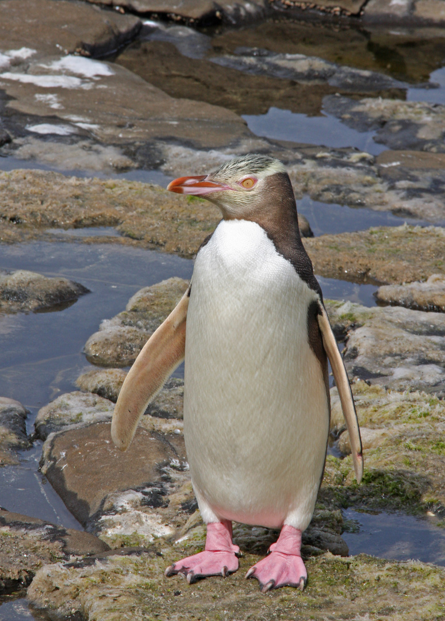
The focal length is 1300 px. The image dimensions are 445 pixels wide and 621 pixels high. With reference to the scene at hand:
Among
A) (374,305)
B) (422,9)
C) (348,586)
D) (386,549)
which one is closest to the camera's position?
(348,586)

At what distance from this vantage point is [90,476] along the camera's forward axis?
26.4 ft

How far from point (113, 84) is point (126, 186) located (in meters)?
7.66

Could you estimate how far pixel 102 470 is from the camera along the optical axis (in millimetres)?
8125

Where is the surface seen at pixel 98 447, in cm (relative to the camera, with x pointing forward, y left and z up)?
(850, 82, -90)

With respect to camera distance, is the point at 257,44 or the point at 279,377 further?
the point at 257,44

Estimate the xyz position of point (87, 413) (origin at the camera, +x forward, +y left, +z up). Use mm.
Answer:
(9539, 992, -760)

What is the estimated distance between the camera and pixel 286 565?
18.0 feet

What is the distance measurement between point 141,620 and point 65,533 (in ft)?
5.85

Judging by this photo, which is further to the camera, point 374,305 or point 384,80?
point 384,80

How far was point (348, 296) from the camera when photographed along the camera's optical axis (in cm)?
1379

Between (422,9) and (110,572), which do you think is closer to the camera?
(110,572)

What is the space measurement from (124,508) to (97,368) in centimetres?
361

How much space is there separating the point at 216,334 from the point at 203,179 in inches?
26.5

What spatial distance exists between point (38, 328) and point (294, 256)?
6.58 m

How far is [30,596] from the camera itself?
5.55 m

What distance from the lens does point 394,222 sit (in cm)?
1725

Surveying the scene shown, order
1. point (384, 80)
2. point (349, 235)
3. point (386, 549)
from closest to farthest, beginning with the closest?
point (386, 549)
point (349, 235)
point (384, 80)

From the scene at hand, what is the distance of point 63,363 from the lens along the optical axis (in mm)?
10969

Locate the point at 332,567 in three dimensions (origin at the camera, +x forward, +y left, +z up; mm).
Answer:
(5730, -484, -1135)

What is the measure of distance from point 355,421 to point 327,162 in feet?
45.6

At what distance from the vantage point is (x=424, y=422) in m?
8.63

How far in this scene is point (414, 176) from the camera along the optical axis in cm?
1917
